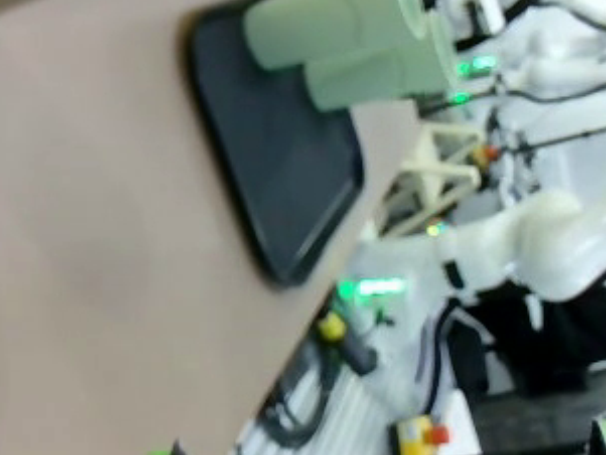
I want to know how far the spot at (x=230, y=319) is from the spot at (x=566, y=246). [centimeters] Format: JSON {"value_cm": 66.0}
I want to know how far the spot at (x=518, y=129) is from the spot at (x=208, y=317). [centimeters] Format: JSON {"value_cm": 287.8}
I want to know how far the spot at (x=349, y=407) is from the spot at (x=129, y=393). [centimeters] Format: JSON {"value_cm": 71.7}
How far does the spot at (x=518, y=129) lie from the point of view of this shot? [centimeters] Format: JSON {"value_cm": 318.2}
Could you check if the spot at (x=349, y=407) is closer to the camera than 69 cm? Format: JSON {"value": false}
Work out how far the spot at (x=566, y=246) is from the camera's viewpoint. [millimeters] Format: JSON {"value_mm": 1053}
